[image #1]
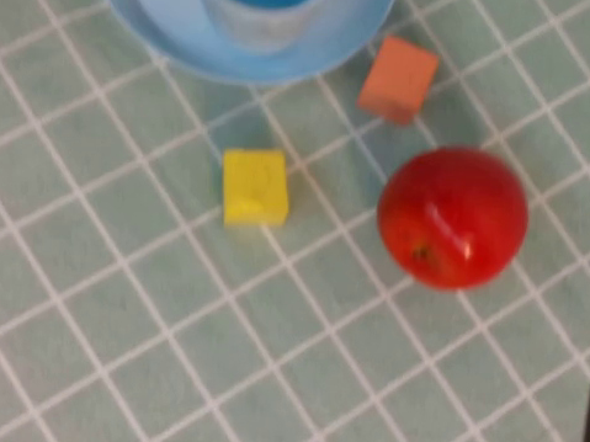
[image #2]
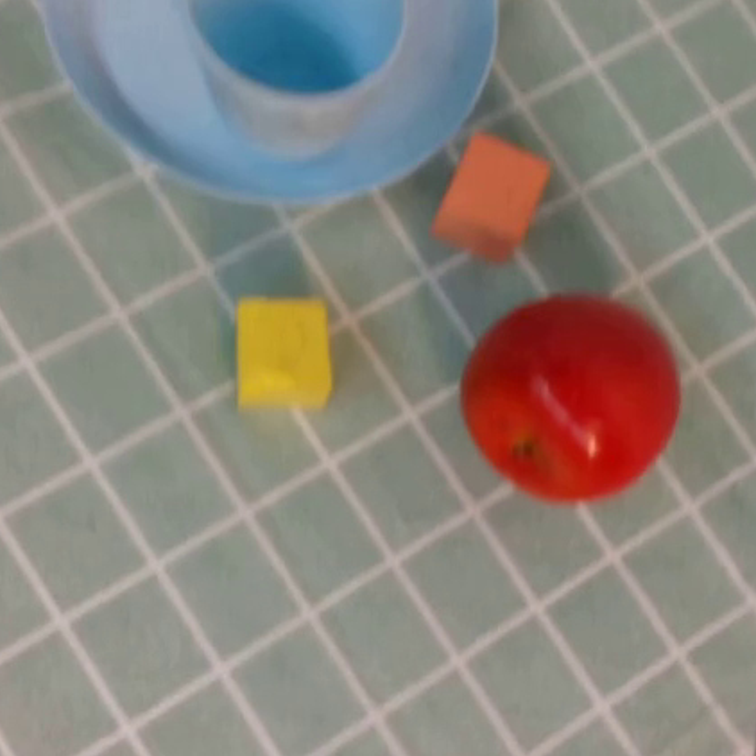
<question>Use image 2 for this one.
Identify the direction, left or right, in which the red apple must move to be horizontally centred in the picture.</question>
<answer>left</answer>
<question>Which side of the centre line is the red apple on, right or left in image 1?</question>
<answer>right</answer>
